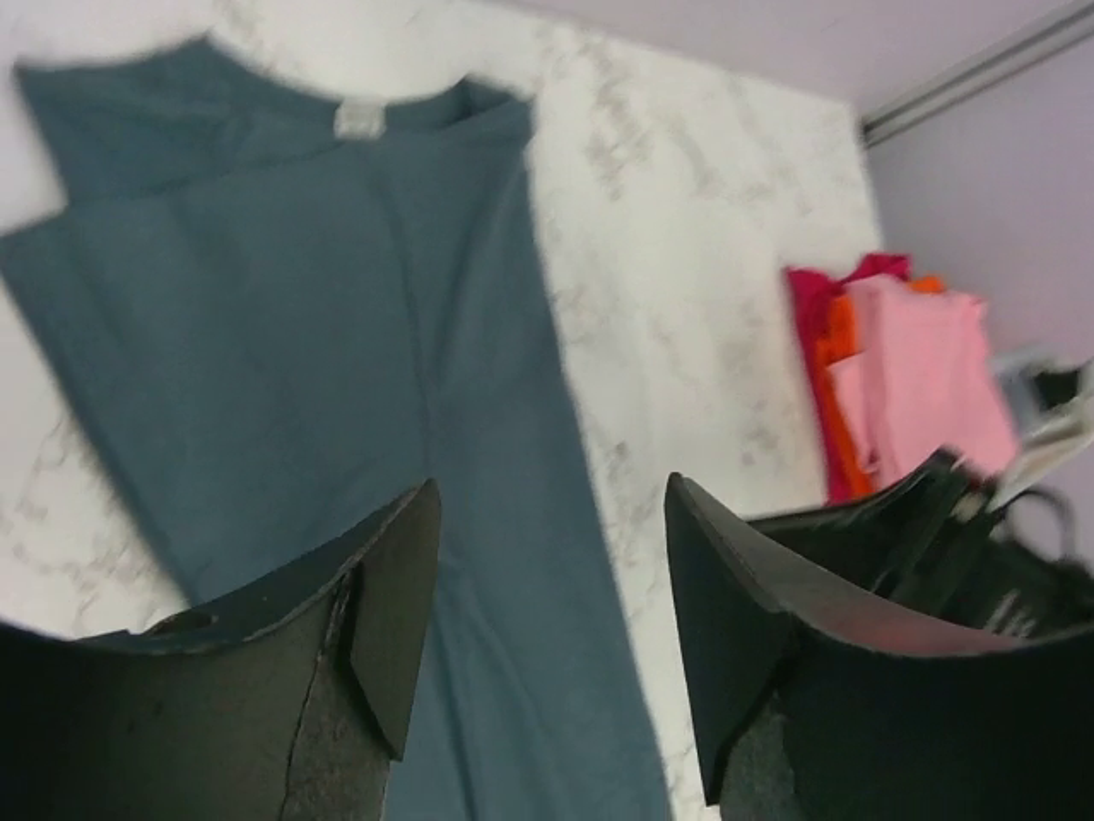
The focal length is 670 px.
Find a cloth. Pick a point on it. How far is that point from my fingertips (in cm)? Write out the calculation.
Where the fingertips would meet: pixel (549, 497), depth ≈ 14.9 cm
Cloth: pixel (291, 320), depth ≈ 34.6 cm
Ahead = object depth - fingertip depth = 34.6 - 14.9 = 19.7 cm
Right of the fingertips ≈ -13.6 cm
Down from the fingertips ≈ -6.7 cm
Total distance = √(ahead² + right² + down²) = √(19.7² + (-13.6)² + (-6.7)²) = 24.9 cm
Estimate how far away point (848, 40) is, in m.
0.58
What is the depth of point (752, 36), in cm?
55.5
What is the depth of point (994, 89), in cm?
66.6
